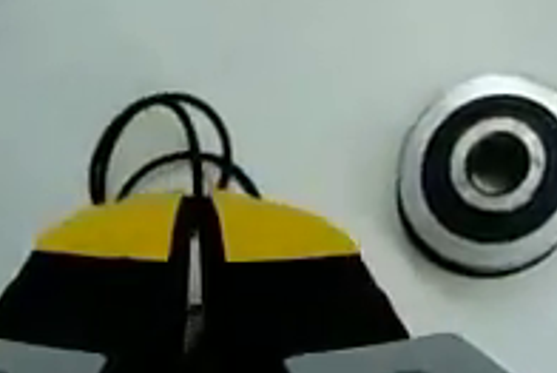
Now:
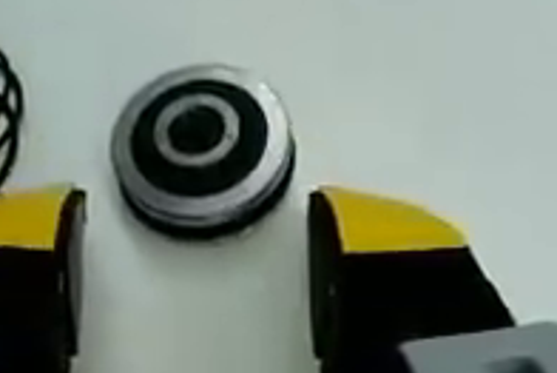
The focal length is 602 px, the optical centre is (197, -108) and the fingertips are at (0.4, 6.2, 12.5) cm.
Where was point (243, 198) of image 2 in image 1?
out of view
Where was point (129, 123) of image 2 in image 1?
[413, 162]
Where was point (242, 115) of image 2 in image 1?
[544, 136]
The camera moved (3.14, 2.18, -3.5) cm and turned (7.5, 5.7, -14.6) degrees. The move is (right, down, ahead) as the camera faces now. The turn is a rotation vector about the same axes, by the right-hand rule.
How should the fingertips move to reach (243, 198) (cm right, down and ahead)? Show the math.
Same point in image 1: out of view, so can't triangulate
Estimated depth ≈ 11.7 cm
Right of the camera ≈ 1.0 cm
Down from the camera ≈ 6.5 cm
From the fingertips = (right, down, depth) - fingertips = (1.0, 6.5, 11.7) - (0.4, 6.2, 12.5) = (0.6, 0.3, -0.8) cm
Between the fingers? yes
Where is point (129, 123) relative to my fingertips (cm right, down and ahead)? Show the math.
Same point in image 1: (413, 162)
Lens distortion: too large to triangulate
Estimated depth ≈ 13.6 cm
Right of the camera ≈ -1.6 cm
Down from the camera ≈ 5.5 cm
From the fingertips = (right, down, depth) - fingertips = (-1.6, 5.5, 13.6) - (0.4, 6.2, 12.5) = (-2.0, -0.7, 1.1) cm
Between the fingers? maybe
